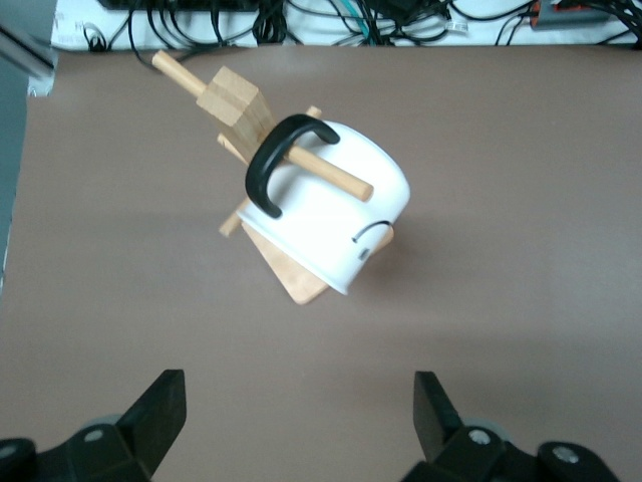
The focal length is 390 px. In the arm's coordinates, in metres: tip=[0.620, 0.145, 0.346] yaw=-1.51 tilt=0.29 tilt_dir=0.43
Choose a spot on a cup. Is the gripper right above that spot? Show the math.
Cup: pixel (336, 221)
Going straight down, the gripper lands at: (347, 340)
Error right in the picture ≈ 0.012 m (as if seen from straight overhead; perspective puts the point's pixel left of the landing spot)
Error up in the picture ≈ 0.088 m
Picture right, in the arm's axes = (cos(yaw), sin(yaw)) = (cos(-1.51), sin(-1.51)) = (0.061, -0.998)
Picture up, in the arm's axes = (-sin(yaw), cos(yaw)) = (0.998, 0.061)
Move = error right × picture right + error up × picture up = 0.012 × (0.061, -0.998) + 0.088 × (0.998, 0.061) = (0.089, -0.007) m
Target = tip + move = (0.620, 0.145) + (0.089, -0.007) = (0.709, 0.138) m
Length of the move = √(0.089² + (-0.007)²) = 0.089 m
Lined up (within 0.02 m)? 0.089 ≥ 0.02, so no
